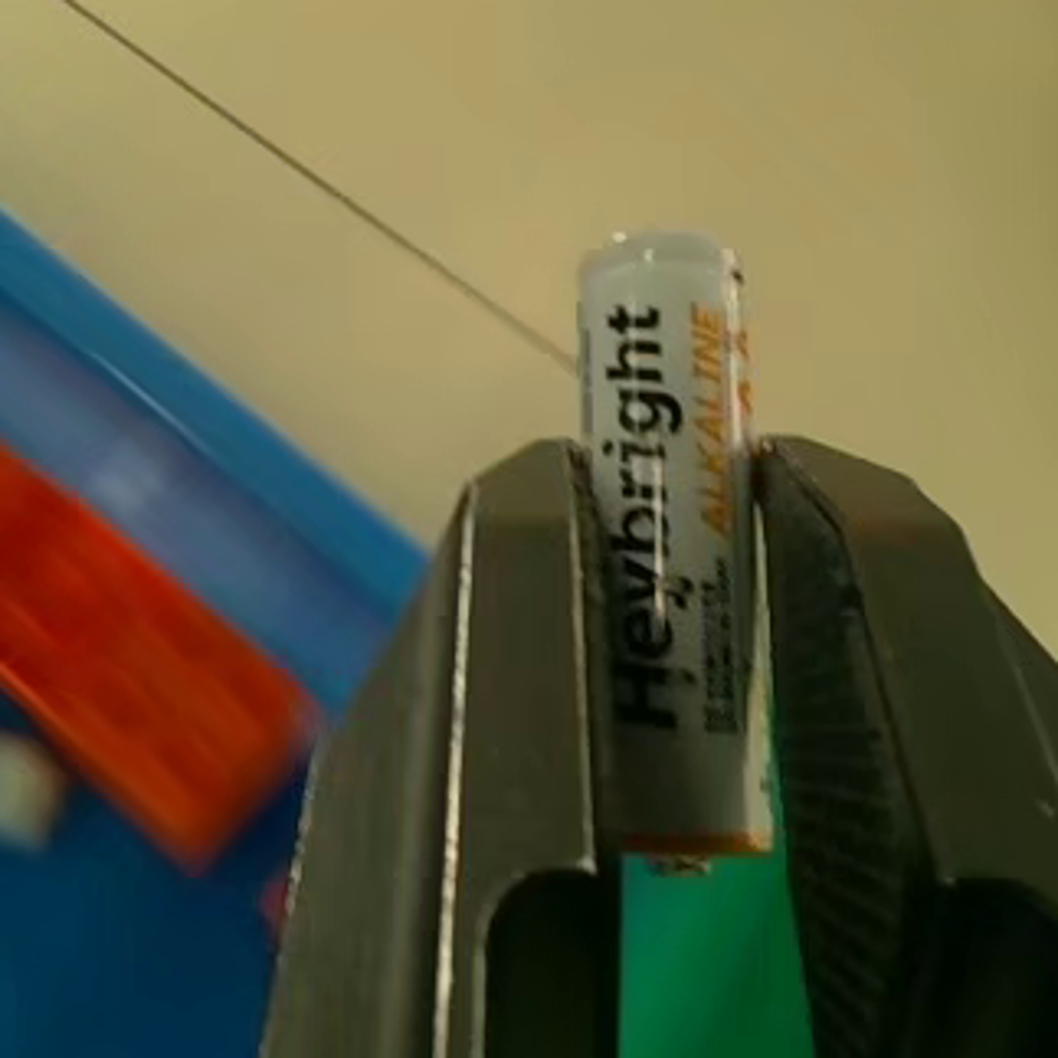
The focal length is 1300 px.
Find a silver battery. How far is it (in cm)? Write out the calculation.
Pixel: (669, 571)
Edges: (654, 238), (695, 859)
Size in pixels = √((695 - 654)² + (859 - 238)²) = 622 px
True size ≈ 4.5 cm
Depth = focal length · true size / size in pixels = 1300 · 4.5 / 622 = 9.4 cm
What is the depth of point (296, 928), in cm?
6.0
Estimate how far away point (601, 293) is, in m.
0.100
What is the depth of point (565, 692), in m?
0.064
